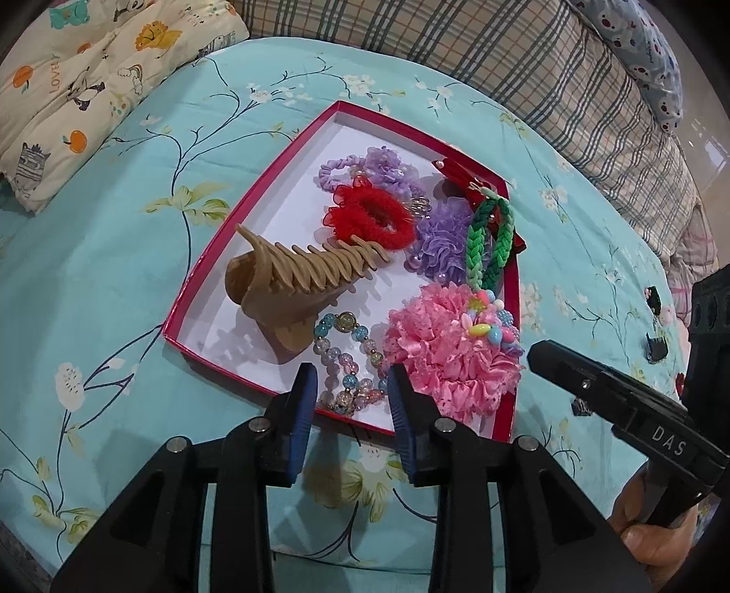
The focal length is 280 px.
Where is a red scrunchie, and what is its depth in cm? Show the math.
Position in the image: (366, 213)
Edges: (334, 197), (408, 246)
Span in the image = √((408 - 334)² + (246 - 197)²) = 89 px
Physical span ≈ 6.5 cm
Depth = focal length · physical span / span in the image = 280 · 6.5 / 89 = 20.4 cm
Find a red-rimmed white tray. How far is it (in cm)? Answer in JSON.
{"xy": [282, 206], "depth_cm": 20.2}
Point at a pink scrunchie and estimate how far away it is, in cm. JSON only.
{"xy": [467, 373], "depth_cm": 14.7}
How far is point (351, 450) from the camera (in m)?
0.14
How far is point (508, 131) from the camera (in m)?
0.33
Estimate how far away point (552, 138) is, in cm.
36.9
